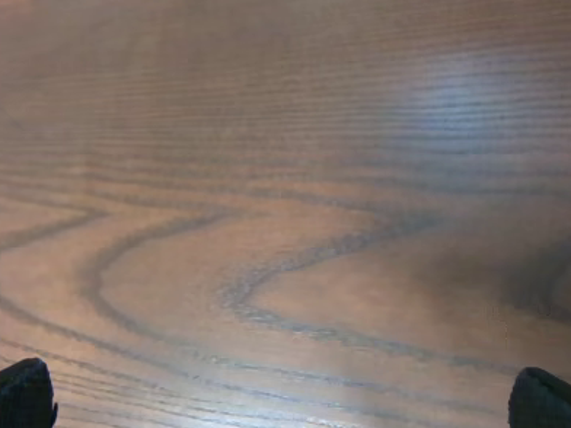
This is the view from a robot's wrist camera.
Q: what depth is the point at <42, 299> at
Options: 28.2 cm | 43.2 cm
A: 28.2 cm
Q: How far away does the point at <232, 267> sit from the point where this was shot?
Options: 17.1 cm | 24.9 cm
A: 24.9 cm
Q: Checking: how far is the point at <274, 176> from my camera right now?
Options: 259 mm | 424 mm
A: 259 mm
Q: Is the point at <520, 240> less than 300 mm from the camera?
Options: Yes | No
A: Yes
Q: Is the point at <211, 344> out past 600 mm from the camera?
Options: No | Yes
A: No
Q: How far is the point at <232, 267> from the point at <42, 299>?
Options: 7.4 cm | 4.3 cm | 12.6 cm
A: 12.6 cm
